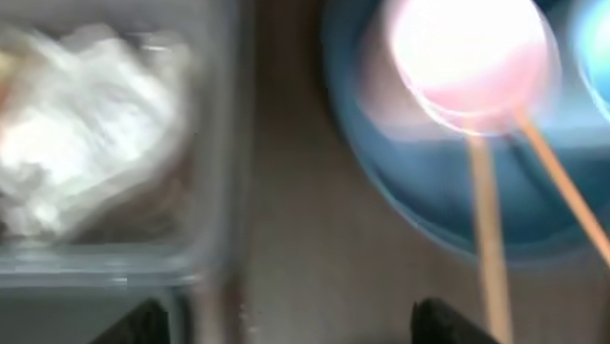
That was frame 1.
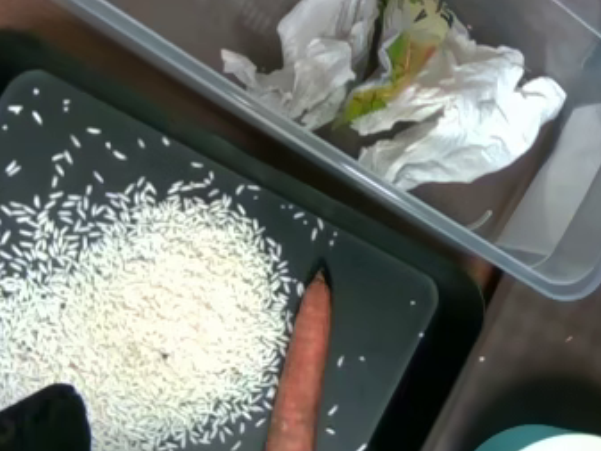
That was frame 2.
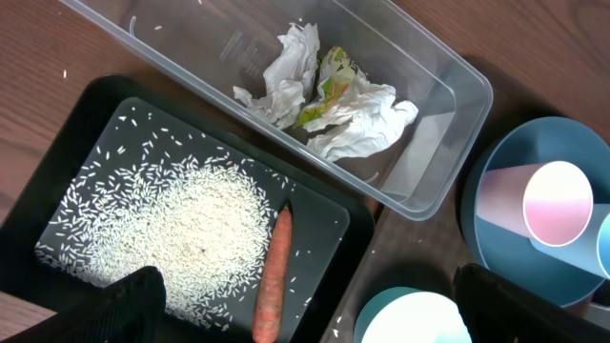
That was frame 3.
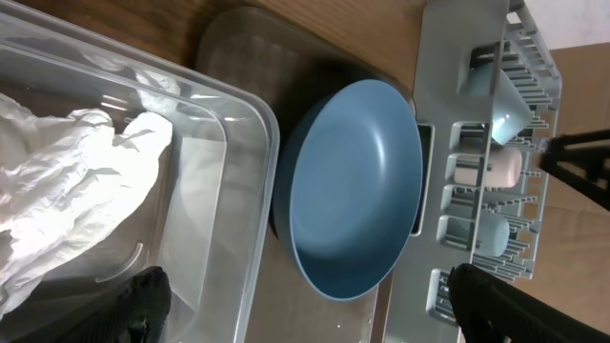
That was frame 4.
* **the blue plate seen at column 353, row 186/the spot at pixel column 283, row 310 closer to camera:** spot at pixel column 283, row 310
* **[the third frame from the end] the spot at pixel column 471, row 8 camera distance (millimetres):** 306
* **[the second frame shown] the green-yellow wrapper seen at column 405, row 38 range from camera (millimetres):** 259
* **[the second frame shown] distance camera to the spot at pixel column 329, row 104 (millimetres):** 265
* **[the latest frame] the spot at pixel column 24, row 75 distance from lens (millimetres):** 141
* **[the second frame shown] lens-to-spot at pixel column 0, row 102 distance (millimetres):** 292
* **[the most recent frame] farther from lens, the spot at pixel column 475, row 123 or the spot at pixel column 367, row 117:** spot at pixel column 475, row 123
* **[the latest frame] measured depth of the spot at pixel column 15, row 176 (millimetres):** 124
